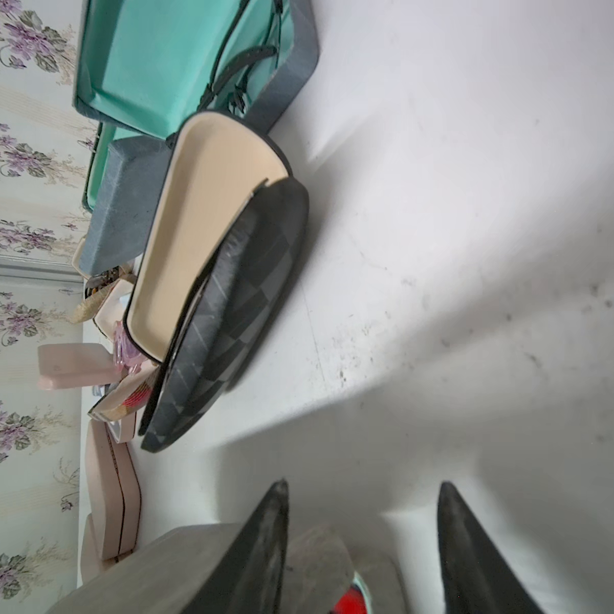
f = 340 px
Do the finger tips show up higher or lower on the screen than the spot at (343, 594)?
higher
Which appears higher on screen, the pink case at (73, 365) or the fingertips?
the pink case at (73, 365)
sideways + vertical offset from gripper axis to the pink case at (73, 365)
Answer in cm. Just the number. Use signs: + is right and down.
(-30.7, 13.4)
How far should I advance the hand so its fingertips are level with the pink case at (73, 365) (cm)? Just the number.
24.3
